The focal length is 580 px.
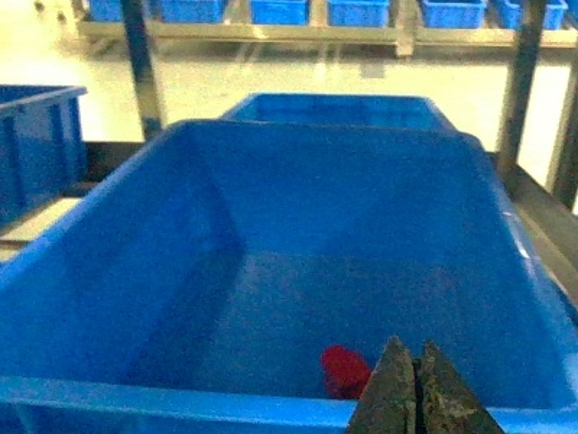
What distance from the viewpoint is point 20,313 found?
349mm

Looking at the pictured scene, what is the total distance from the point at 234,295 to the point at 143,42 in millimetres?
573

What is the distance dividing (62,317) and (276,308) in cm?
25.5

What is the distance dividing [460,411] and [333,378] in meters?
0.386

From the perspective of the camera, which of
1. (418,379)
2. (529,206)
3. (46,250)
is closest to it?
(418,379)

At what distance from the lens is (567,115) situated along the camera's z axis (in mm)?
963

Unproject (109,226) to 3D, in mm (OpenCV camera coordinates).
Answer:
(-135, 8, 457)

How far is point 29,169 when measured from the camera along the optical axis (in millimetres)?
911

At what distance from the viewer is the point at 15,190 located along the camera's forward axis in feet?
2.853

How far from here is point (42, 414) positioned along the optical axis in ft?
0.846

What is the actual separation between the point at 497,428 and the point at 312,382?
44.6 centimetres

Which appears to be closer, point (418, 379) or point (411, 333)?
point (418, 379)

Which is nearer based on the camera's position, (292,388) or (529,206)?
(292,388)

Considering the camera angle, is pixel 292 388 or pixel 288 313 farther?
pixel 288 313

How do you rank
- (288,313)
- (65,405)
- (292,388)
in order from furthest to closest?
(288,313)
(292,388)
(65,405)

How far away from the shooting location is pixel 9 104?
0.845m

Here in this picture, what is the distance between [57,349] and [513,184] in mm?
829

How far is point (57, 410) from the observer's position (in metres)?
0.256

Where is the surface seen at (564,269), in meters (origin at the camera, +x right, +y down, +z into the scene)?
(0.376, 0.073, 0.760)

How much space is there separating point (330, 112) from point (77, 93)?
43.7cm

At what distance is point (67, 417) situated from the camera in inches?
10.13

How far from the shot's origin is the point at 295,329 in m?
0.573

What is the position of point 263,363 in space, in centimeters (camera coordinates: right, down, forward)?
(-2.3, 13.4, 53.0)
